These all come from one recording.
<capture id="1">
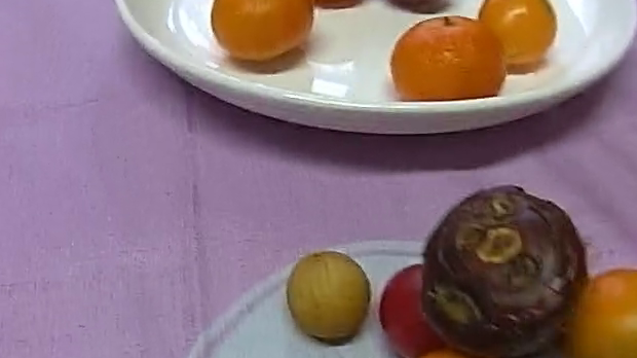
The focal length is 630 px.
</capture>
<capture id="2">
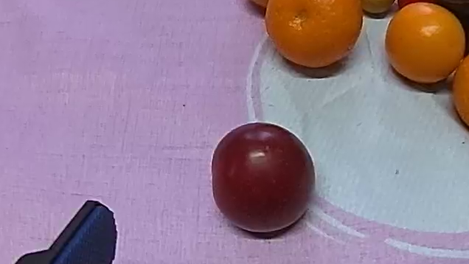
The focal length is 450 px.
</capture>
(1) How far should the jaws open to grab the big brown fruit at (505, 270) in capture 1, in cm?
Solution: 4.0 cm.
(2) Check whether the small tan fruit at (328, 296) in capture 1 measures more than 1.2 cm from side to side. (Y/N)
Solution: Y.
